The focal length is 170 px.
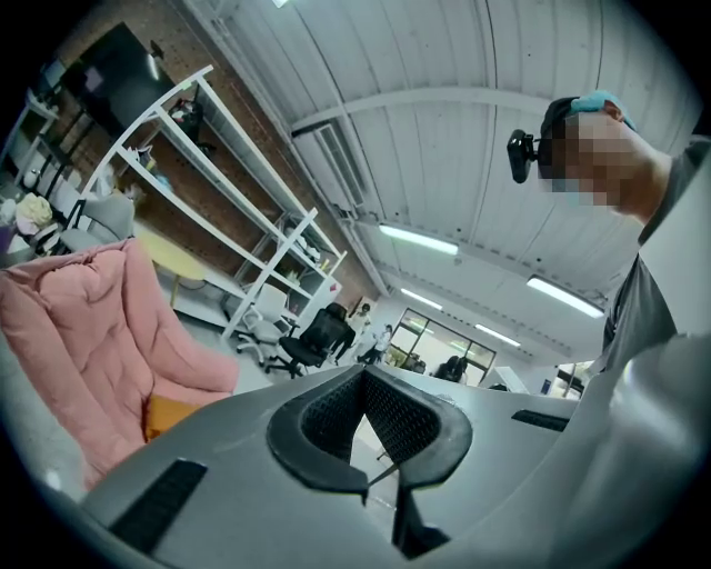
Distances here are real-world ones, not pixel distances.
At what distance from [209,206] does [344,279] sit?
3179mm

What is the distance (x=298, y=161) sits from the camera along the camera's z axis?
2.05 metres

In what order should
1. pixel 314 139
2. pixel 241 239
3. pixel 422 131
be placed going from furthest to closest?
pixel 241 239 → pixel 314 139 → pixel 422 131

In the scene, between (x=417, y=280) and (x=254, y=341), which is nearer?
(x=254, y=341)

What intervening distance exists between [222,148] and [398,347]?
6.32 m

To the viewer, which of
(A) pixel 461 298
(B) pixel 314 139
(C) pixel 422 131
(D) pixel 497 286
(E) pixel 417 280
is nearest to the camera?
(C) pixel 422 131

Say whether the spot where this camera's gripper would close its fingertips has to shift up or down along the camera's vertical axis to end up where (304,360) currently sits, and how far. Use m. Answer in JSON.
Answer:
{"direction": "down", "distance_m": 0.779}

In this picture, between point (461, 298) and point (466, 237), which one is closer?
point (466, 237)

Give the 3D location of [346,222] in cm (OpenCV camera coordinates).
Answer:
(-23.6, -112.7, 307.0)

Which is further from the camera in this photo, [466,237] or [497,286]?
[497,286]

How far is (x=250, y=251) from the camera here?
214.8 cm

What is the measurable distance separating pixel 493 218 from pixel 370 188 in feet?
5.67

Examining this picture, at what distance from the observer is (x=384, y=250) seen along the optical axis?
3.92 m

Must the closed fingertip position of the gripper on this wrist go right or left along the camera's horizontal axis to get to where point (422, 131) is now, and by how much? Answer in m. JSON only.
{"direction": "right", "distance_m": 0.605}

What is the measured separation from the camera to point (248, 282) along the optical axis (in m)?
2.24

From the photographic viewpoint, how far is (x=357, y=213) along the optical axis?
10.194 ft

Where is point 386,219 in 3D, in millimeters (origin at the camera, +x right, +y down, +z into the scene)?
(478, -1102, 2823)

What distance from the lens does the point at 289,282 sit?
2.22 metres

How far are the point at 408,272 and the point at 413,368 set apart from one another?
2704mm

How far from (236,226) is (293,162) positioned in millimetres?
1236

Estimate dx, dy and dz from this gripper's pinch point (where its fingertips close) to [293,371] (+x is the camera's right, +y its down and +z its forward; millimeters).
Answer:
(-786, 1020, 1712)

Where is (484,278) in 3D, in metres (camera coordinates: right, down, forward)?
(2.183, -0.073, 2.529)

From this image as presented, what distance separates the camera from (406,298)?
5814mm

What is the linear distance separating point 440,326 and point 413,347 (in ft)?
3.75

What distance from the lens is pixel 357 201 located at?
2435 mm

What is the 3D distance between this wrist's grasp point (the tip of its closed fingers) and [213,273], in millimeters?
2148

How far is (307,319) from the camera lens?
9.043 feet
